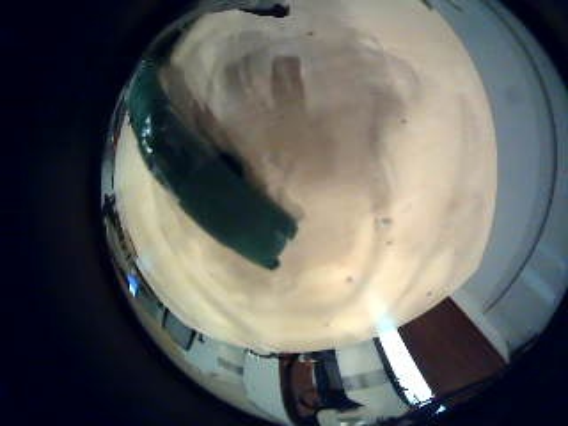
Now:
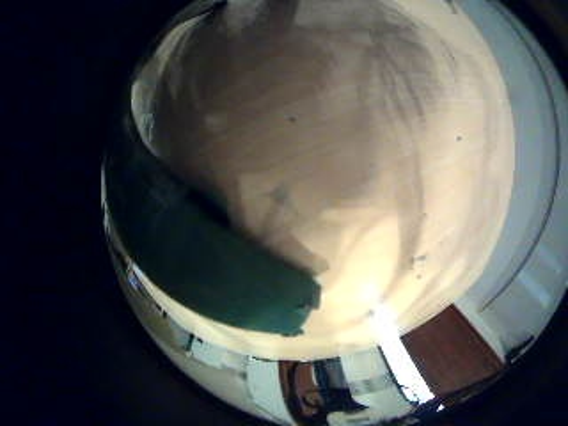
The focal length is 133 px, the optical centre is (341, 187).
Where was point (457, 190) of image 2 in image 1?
[410, 162]
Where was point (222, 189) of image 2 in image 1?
[240, 156]
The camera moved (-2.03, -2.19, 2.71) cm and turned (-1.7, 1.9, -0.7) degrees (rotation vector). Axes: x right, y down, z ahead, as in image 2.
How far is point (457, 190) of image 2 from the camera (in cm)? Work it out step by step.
Match in image 1: (410, 162)
Lens distortion: too large to triangulate
Depth ~ 6.2 cm
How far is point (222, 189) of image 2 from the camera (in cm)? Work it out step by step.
Match in image 1: (240, 156)
Lens distortion: too large to triangulate
Depth ~ 3.8 cm
